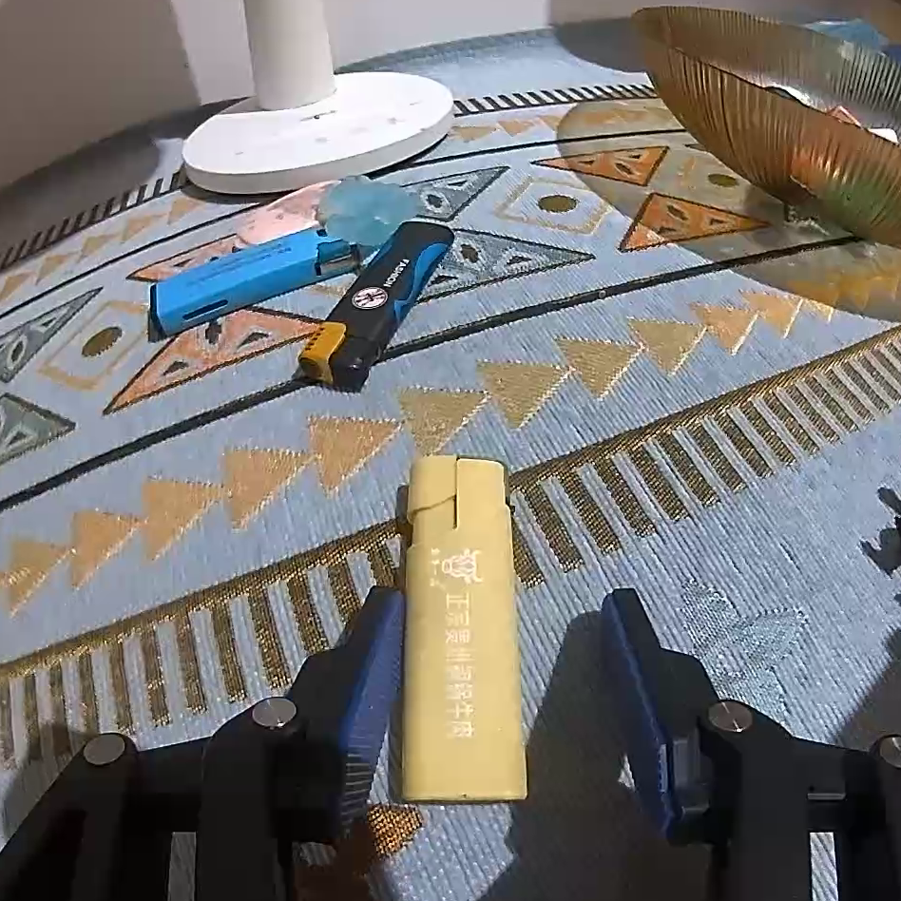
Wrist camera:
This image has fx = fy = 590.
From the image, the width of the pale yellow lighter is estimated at 0.022 m.
